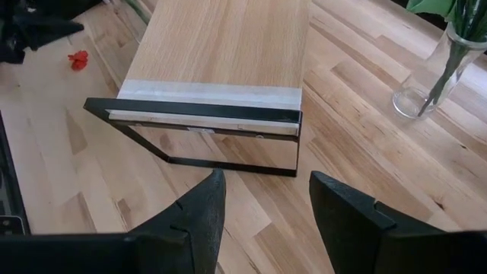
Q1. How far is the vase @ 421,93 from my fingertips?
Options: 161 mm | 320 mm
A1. 320 mm

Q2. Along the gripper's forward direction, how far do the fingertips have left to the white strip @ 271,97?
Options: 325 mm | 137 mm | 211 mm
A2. 137 mm

